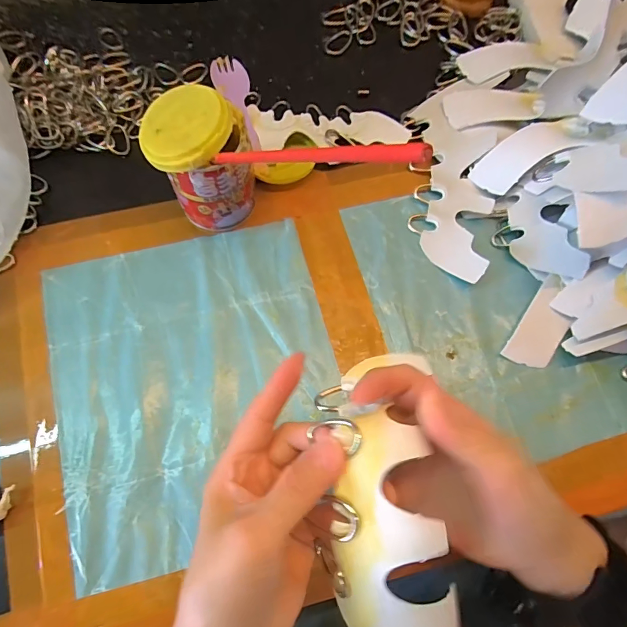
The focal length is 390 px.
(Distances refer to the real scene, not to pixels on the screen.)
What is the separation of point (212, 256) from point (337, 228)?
10.9 cm

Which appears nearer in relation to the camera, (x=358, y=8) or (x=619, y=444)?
(x=619, y=444)

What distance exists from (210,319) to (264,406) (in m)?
0.133

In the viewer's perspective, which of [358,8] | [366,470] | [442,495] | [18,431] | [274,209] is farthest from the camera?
[358,8]

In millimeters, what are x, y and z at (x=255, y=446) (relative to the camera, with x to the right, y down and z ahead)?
(-31, 72, 196)

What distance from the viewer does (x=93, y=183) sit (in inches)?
14.32

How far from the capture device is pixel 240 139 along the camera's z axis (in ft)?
0.961

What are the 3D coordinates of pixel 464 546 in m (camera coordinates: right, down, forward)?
(0.083, 0.130, 0.198)

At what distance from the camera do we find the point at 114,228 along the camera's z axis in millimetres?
344

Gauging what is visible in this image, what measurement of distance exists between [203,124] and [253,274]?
10.7cm

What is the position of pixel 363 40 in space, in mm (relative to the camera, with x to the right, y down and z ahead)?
(49, -265, 432)

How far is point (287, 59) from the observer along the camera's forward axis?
41.9 centimetres

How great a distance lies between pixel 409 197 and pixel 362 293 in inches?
3.97

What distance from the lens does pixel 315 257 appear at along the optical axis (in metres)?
0.335

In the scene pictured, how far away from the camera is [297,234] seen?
343mm

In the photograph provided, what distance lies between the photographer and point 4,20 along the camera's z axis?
42.2 cm

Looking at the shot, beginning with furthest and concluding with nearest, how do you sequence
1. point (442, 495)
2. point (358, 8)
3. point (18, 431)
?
point (358, 8)
point (18, 431)
point (442, 495)

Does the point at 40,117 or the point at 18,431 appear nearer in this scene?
the point at 18,431

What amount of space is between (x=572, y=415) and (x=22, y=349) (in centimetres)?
42.6

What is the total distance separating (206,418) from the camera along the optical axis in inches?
11.04

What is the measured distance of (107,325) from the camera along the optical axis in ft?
1.004

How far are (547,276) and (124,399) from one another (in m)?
0.348

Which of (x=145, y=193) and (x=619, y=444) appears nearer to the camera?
(x=619, y=444)
